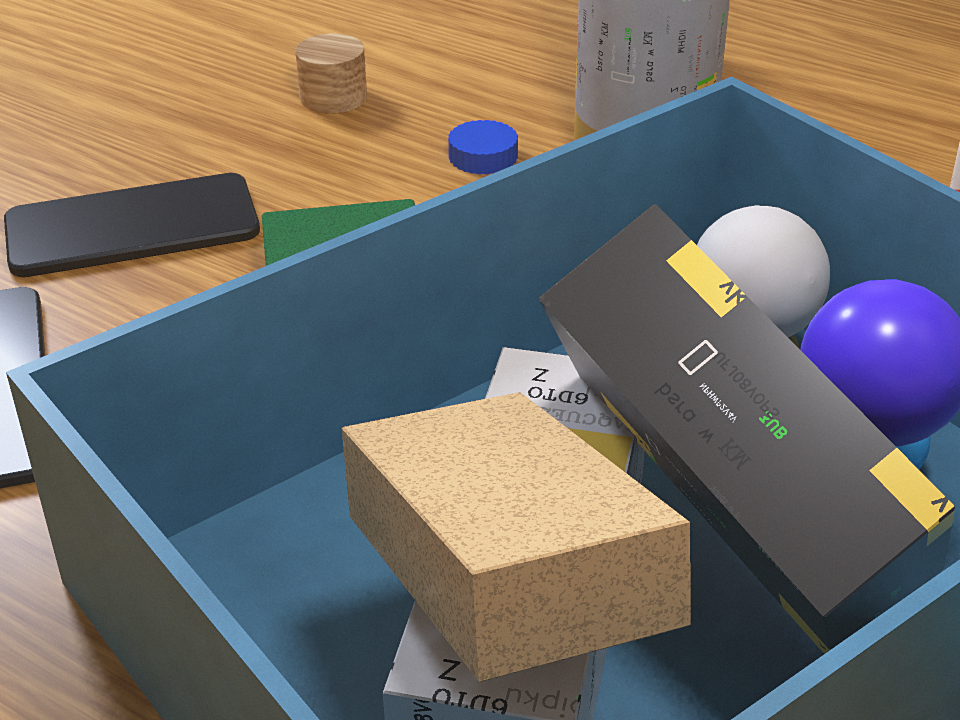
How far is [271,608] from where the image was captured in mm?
629

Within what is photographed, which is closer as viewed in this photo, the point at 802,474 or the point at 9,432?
the point at 802,474

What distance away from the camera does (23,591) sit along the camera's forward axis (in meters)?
0.642

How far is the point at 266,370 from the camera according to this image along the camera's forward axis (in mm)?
649

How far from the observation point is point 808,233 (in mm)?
684

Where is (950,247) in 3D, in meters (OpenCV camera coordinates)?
(0.219, -0.052, 0.678)

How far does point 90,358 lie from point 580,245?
0.874 feet

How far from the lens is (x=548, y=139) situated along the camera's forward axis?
951mm

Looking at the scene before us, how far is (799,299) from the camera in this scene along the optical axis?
0.676 meters

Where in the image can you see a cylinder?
[331, 73]

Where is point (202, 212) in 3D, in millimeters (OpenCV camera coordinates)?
(-166, -88, 870)

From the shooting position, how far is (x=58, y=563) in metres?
0.635

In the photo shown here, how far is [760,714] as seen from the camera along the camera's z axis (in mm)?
438

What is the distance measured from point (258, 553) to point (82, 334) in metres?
0.204

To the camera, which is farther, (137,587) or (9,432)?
(9,432)

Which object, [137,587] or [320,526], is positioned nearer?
[137,587]

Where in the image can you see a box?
[516,533]

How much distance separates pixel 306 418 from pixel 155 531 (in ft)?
0.605

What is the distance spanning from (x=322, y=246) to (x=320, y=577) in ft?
0.478
